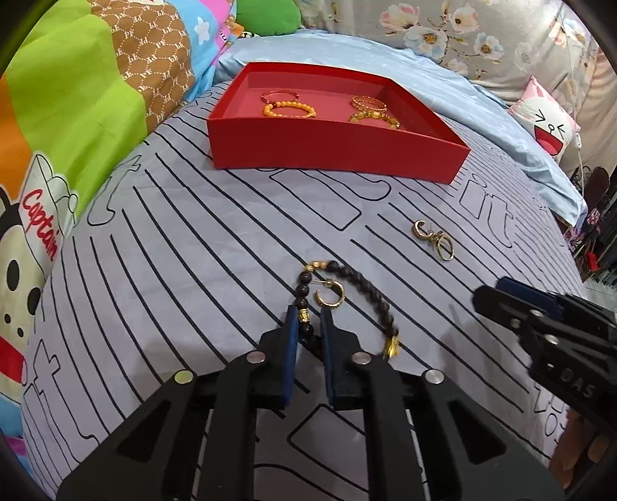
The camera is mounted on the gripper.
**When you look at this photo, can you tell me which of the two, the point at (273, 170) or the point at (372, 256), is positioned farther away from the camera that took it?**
the point at (273, 170)

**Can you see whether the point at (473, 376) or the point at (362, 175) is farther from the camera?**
the point at (362, 175)

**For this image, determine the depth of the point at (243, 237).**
153 mm

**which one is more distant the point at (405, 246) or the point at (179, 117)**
the point at (179, 117)

